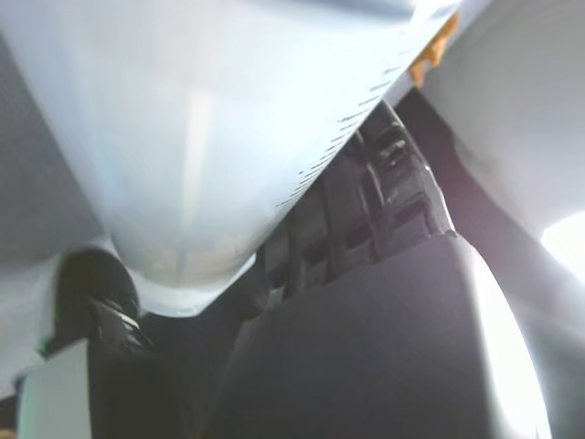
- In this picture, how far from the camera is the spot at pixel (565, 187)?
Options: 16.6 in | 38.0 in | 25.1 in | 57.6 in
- 16.6 in
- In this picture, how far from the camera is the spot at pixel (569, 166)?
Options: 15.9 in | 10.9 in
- 15.9 in
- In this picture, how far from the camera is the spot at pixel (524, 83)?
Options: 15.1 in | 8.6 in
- 15.1 in
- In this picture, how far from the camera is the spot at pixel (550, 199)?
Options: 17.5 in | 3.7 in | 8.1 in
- 17.5 in
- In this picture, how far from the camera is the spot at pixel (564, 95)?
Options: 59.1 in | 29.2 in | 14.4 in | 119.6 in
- 14.4 in
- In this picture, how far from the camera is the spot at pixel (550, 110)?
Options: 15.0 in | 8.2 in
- 15.0 in
